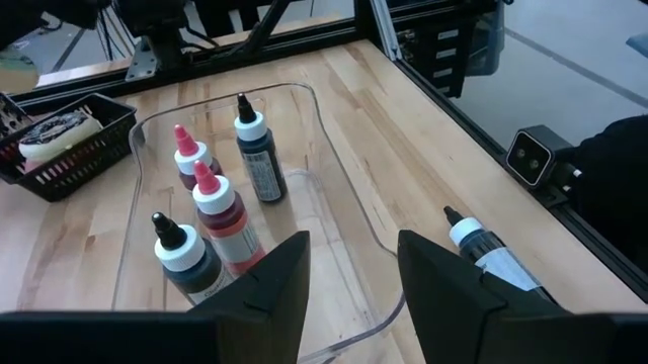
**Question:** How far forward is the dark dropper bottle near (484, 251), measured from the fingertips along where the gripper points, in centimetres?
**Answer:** 12.6 cm.

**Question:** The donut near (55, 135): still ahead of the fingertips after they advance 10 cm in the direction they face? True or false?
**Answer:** True.

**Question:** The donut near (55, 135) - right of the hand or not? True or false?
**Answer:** False.

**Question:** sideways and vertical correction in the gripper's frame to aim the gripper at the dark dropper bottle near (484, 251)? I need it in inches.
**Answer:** Right by 4.4 in, down by 3.2 in.

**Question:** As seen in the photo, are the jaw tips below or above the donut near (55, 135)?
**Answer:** Below.

